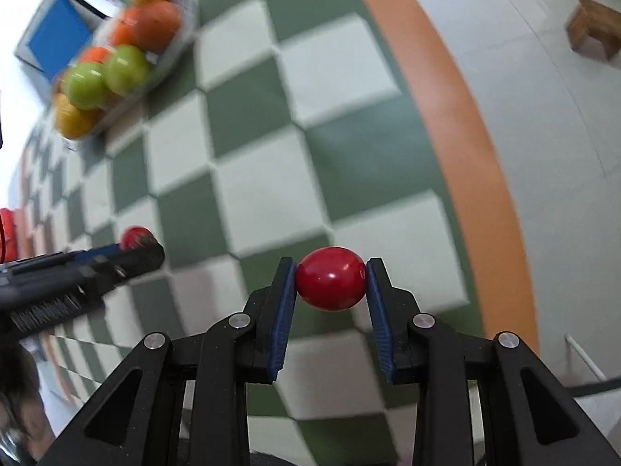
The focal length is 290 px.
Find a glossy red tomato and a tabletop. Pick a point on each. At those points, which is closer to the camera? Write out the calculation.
Glossy red tomato: at (331, 285), depth ≈ 10.9 cm
Tabletop: at (258, 36), depth ≈ 22.8 cm
Depths: 10.9 < 22.8
Answer: glossy red tomato
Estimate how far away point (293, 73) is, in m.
0.215
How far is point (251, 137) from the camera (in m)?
0.219
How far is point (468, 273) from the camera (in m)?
0.170
